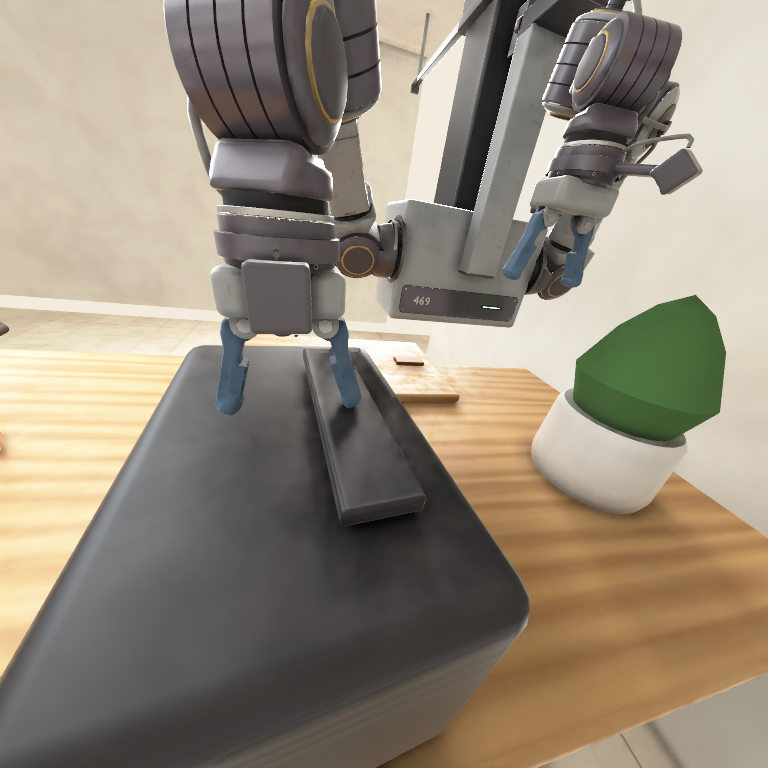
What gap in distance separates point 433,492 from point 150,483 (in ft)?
0.554

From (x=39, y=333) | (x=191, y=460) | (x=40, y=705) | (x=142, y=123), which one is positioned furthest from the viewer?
(x=142, y=123)

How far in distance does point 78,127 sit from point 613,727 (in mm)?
4747

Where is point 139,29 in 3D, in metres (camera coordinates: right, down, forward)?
(-2.117, -3.069, 2.504)

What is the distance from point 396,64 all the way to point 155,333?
3.677 meters

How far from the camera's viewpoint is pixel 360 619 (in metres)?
0.123

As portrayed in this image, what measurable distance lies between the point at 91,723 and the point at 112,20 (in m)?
4.537

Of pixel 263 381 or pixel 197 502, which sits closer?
pixel 197 502

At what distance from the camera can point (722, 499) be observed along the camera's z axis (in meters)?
0.761

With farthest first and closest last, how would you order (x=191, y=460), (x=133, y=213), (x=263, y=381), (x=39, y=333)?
(x=133, y=213) → (x=39, y=333) → (x=263, y=381) → (x=191, y=460)

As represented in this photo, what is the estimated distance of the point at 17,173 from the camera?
108.52 inches

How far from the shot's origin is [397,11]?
96.12 inches

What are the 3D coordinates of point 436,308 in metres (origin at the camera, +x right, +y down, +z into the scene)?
(0.107, -0.154, 0.591)

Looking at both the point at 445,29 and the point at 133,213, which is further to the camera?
the point at 133,213

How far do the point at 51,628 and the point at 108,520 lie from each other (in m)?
0.046

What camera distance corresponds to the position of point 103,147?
2799 mm

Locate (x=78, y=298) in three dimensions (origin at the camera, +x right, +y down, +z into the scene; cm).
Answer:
(-352.8, -98.7, 334.0)

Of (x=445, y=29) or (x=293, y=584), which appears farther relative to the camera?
(x=445, y=29)

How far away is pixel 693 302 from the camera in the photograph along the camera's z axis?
376 millimetres

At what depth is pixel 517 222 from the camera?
0.545 m

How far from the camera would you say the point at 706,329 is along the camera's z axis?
0.362m

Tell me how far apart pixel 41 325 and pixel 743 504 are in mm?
4584

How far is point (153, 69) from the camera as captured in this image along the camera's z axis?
263.0 centimetres
